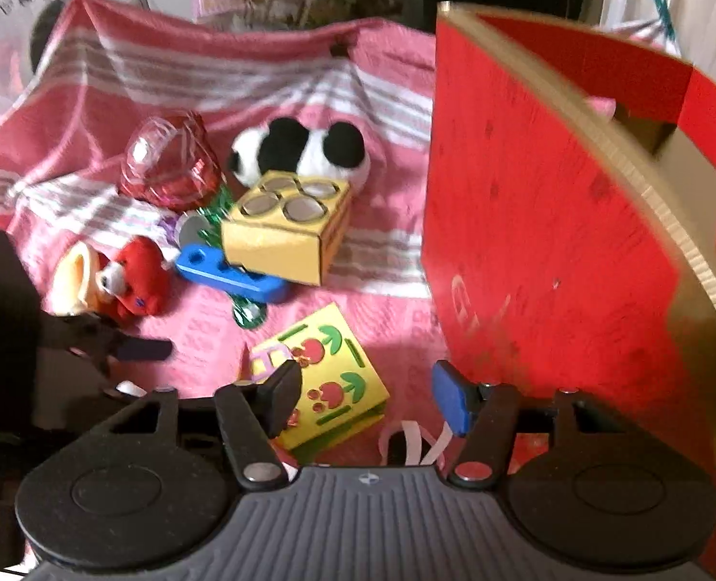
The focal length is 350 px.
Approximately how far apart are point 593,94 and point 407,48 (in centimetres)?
28.1

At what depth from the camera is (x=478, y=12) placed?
16.2 centimetres

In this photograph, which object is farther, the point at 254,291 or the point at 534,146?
the point at 254,291

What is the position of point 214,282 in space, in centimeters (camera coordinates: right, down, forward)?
(-14.9, -0.7, 35.2)

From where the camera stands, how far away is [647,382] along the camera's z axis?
76 mm

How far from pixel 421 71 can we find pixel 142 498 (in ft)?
1.69

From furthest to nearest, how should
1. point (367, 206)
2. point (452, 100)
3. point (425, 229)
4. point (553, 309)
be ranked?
1. point (367, 206)
2. point (425, 229)
3. point (452, 100)
4. point (553, 309)

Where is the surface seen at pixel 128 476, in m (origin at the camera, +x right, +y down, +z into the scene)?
(-0.041, 0.033, 0.047)

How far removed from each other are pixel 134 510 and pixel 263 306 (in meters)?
0.32

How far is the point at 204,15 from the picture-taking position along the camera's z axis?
0.64m

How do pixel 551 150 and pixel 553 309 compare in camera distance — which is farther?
pixel 553 309

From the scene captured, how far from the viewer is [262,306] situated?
1.147 ft

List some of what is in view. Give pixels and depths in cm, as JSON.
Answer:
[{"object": "white strap", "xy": [412, 442], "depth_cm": 24.7}, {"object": "yellow foam box", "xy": [330, 378], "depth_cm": 23.1}, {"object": "container", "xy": [543, 238], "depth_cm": 13.0}]

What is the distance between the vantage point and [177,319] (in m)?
0.35

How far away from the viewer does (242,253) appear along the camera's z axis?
1.055 ft

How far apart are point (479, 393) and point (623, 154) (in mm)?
81

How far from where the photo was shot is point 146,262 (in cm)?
33.2

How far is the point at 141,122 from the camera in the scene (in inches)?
15.17
